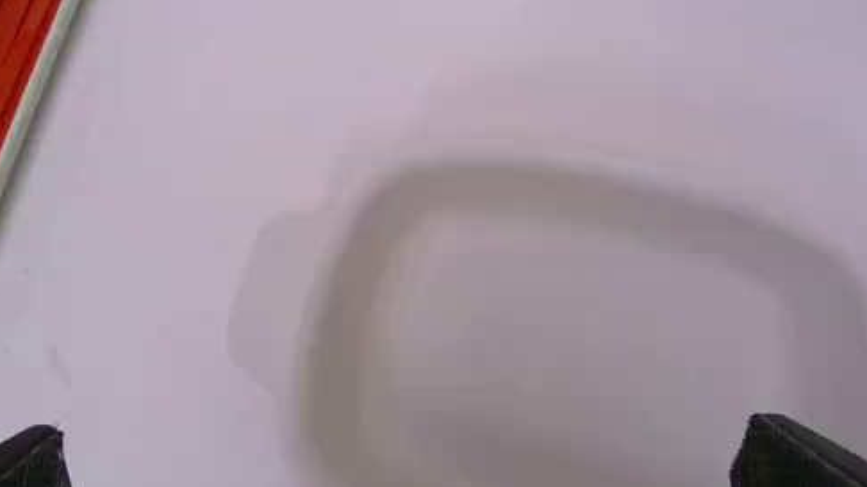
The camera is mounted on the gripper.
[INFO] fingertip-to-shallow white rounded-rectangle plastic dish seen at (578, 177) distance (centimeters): 20.5
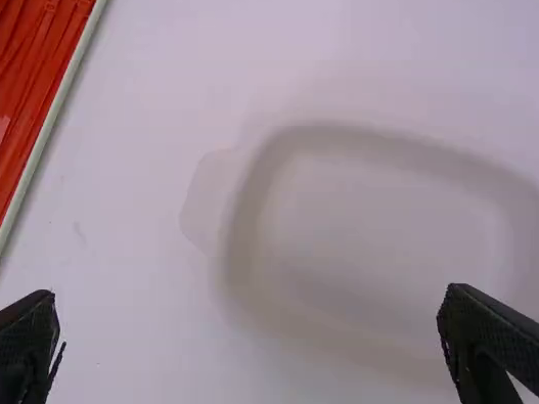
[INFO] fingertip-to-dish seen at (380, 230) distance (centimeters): 18.7
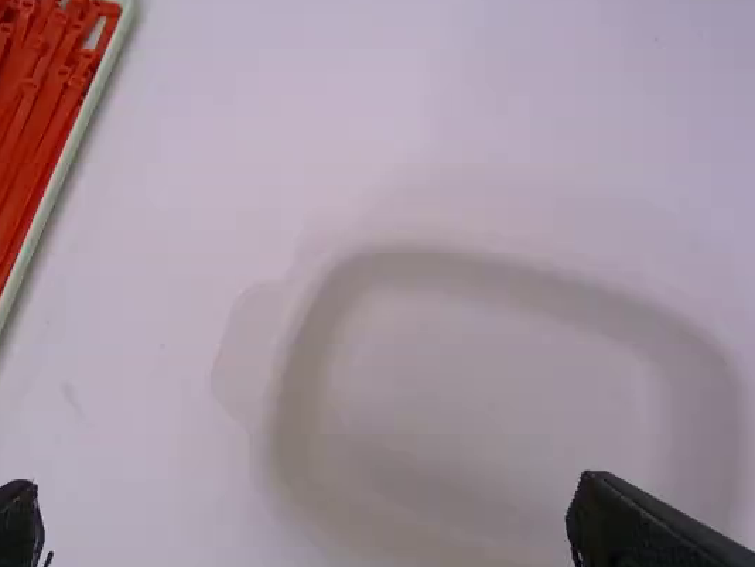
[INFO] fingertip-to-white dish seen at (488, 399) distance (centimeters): 18.6
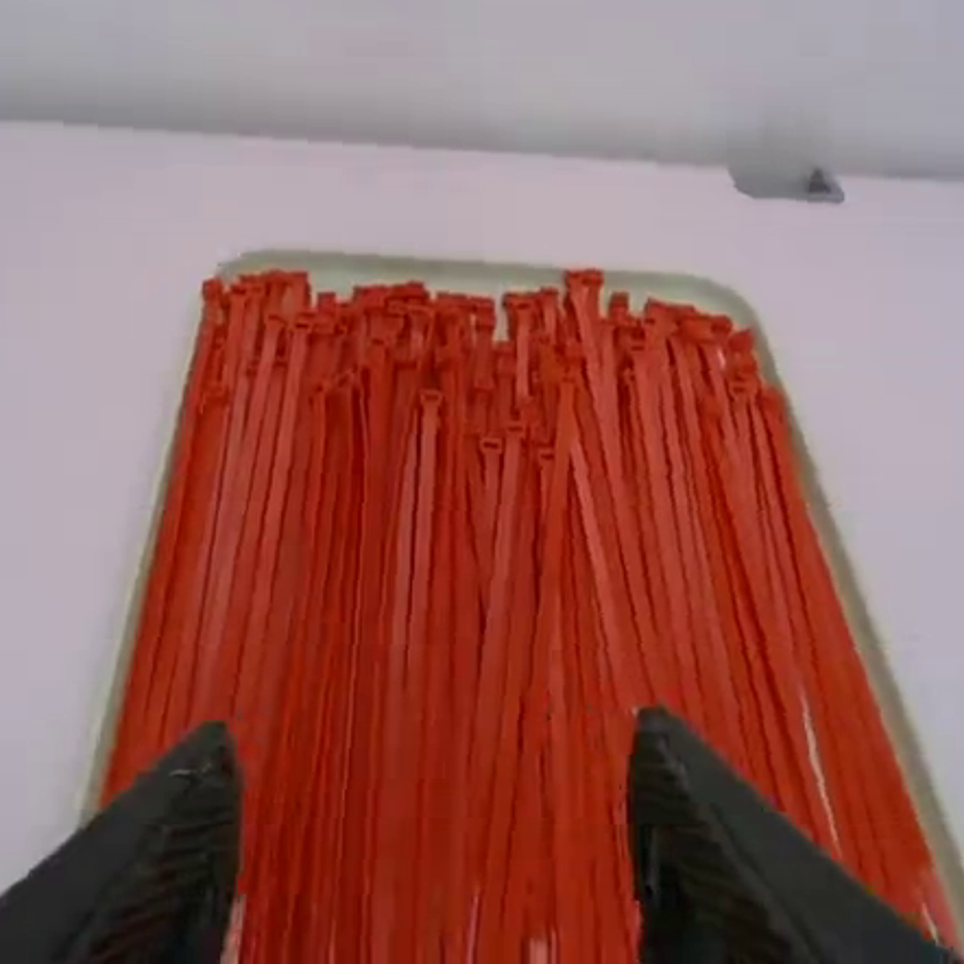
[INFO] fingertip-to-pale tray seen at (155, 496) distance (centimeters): 24.5
